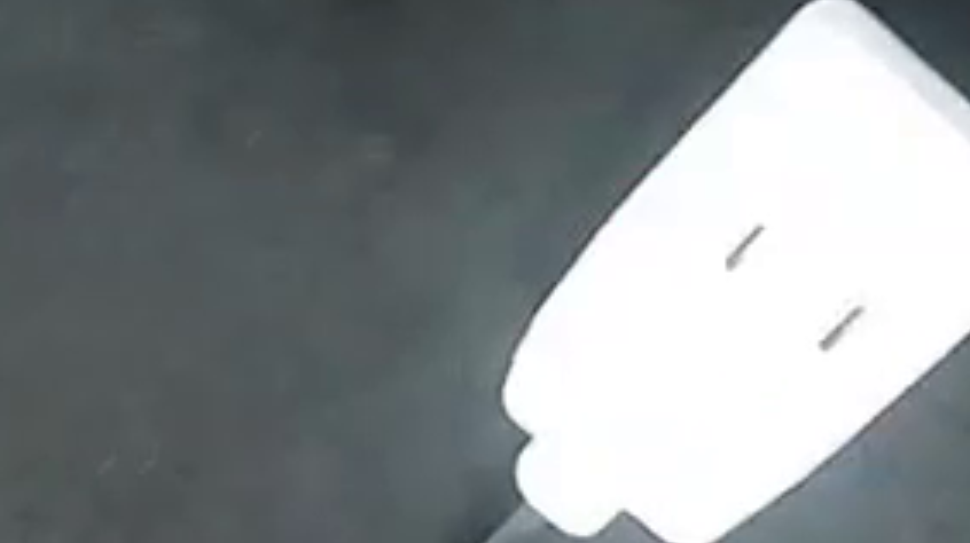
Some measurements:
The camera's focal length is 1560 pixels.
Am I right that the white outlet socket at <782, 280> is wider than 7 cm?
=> No
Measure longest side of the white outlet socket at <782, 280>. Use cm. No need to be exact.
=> 6
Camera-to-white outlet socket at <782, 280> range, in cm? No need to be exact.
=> 15
